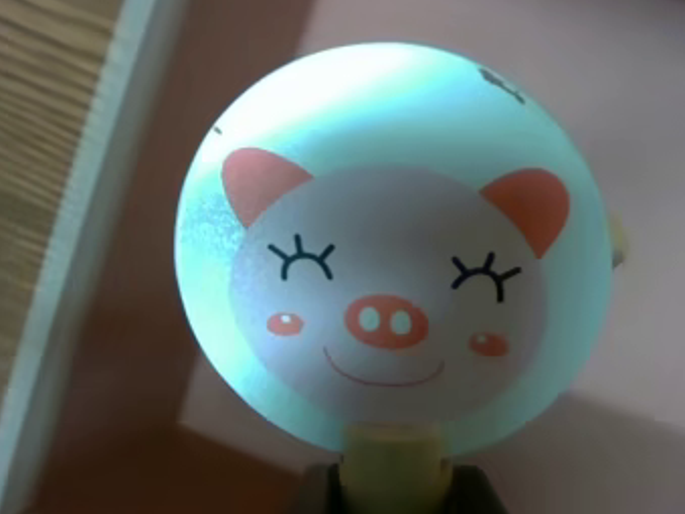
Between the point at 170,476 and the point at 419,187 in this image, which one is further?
the point at 170,476

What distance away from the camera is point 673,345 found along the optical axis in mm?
197

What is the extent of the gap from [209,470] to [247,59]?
12.7 centimetres

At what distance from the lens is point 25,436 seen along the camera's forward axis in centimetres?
15.0

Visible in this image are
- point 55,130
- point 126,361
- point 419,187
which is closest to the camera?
point 419,187

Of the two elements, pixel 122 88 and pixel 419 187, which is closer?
pixel 419 187

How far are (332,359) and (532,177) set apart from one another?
0.035 metres

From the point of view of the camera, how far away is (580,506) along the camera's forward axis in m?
0.204

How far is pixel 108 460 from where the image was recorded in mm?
189

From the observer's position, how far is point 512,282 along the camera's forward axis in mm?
83

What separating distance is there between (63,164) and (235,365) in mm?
184

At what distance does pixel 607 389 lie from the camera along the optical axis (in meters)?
0.202

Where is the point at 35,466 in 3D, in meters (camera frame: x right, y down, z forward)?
(-0.071, 0.048, 0.156)

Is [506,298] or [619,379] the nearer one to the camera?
[506,298]

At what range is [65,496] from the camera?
0.167 meters

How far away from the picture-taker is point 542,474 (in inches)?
8.13

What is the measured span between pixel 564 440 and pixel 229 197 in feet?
0.535

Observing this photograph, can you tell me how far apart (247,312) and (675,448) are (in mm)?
170

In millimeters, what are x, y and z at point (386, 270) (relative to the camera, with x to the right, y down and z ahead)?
(6, 2, 82)

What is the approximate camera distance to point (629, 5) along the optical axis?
198 millimetres

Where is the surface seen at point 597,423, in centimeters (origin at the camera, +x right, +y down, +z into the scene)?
(8.1, 5.3, 20.2)

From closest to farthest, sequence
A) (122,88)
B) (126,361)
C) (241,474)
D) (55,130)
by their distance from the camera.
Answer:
(122,88), (126,361), (241,474), (55,130)

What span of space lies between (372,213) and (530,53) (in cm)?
14.9
